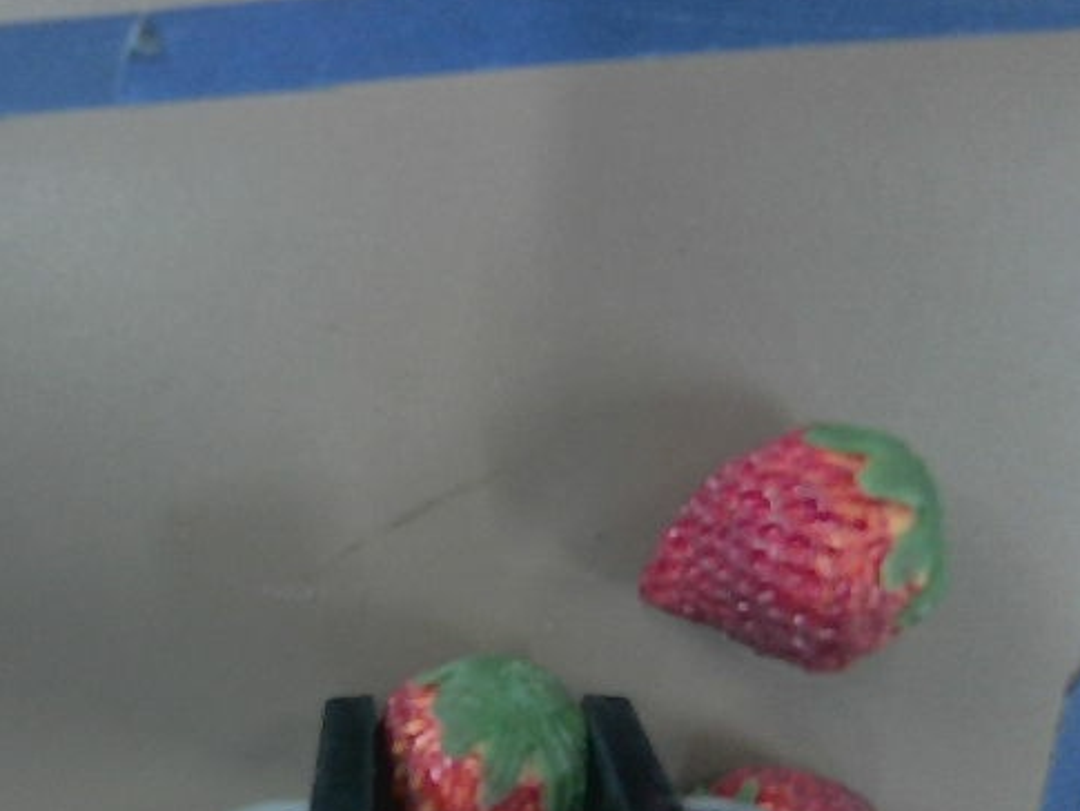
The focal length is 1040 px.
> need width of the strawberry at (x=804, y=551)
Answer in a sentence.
It's about 3.1cm across.
